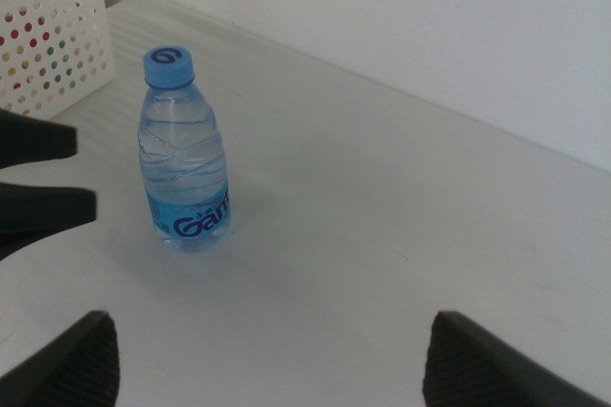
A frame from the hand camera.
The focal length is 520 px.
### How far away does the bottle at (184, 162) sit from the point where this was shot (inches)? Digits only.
14.1

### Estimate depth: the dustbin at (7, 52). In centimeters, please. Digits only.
47.6

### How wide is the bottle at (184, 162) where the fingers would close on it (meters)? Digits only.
0.059

